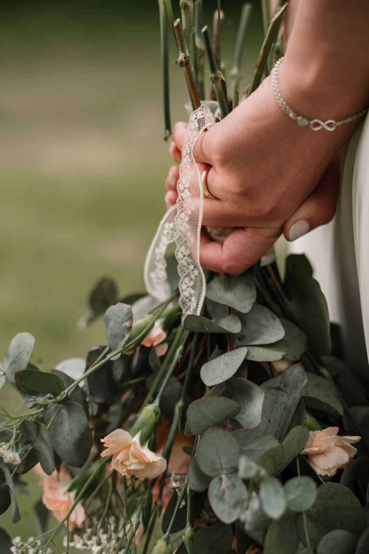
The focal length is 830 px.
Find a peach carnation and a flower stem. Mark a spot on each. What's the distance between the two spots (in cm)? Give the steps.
Peach carnation: pixel (132, 455), depth ≈ 46.8 cm
Flower stem: pixel (239, 51), depth ≈ 64.1 cm
Offset across the image ≈ 28.5 cm
Depth offset = 64.1 − 46.8 = 17.3 cm
Total distance = √(offset across the image² + depth offset²) = √(28.5² + 17.3²) = 33.3 cm
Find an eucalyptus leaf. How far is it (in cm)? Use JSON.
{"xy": [310, 309], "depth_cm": 57.0}
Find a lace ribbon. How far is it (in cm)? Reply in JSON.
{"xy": [182, 226], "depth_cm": 56.1}
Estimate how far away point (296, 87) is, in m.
0.481
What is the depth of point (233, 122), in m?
0.509
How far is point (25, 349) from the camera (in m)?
0.509
